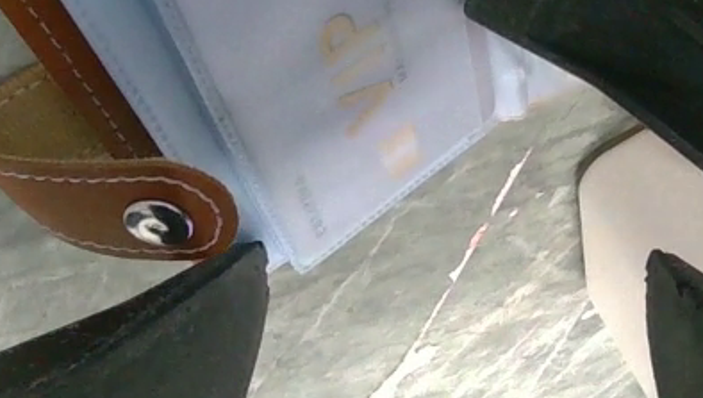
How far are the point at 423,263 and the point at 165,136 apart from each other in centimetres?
10.5

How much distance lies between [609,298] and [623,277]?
0.078 ft

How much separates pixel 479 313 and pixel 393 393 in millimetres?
41

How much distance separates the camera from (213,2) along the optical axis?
0.112 metres

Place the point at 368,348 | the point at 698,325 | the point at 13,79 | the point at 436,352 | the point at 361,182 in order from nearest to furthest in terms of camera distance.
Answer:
the point at 698,325, the point at 13,79, the point at 361,182, the point at 368,348, the point at 436,352

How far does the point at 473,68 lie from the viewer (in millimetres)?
155

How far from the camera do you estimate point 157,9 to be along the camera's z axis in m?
0.109

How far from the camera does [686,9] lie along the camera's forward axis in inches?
4.54

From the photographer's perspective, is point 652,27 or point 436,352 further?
point 436,352

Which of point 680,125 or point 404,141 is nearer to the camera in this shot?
point 680,125

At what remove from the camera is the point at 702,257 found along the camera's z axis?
179mm

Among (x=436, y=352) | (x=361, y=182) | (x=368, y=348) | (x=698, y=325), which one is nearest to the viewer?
(x=698, y=325)

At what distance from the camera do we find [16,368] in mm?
93

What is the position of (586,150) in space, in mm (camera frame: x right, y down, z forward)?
(66, -13, 209)

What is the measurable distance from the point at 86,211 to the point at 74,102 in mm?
16

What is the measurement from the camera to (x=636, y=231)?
198 millimetres

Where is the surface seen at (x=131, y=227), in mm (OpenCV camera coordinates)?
(-31, 4, 117)

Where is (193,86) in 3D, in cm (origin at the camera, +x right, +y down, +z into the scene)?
(-2.3, -1.7, 12.0)

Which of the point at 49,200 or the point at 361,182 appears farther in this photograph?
the point at 361,182

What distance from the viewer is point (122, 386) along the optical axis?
3.82 inches

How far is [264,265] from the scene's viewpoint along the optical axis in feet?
0.503

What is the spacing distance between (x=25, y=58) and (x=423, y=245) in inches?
4.40

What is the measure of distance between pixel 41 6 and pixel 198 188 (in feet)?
0.100
